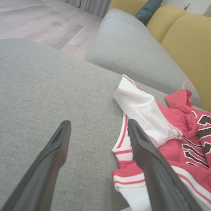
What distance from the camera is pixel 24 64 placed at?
273 mm

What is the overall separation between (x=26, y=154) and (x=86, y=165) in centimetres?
6.9

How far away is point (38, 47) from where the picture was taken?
0.358 metres

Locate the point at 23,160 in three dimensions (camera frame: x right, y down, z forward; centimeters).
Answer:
(-8.8, 5.9, 14.4)

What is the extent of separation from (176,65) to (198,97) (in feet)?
0.979

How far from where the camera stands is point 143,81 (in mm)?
599

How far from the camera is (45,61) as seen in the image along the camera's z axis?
308 millimetres

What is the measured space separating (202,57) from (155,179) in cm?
98.4

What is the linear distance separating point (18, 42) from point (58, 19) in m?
1.896

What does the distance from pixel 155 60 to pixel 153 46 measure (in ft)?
0.943

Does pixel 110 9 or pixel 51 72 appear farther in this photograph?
pixel 110 9

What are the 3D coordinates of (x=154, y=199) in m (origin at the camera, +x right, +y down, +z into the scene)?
(0.022, 0.043, 0.063)

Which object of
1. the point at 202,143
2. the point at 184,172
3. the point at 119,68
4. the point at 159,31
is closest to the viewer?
the point at 184,172

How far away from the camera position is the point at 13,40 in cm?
34.4

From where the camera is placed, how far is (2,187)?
0.122 meters

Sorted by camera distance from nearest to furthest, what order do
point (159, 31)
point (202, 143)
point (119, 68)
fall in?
point (202, 143) → point (119, 68) → point (159, 31)

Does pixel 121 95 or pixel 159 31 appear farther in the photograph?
pixel 159 31

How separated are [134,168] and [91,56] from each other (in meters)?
0.534

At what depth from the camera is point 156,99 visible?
0.365 m

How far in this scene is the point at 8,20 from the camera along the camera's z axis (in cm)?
129.1

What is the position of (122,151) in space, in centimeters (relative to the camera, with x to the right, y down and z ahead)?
(2.2, 6.1, 18.6)

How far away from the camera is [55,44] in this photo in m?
1.301
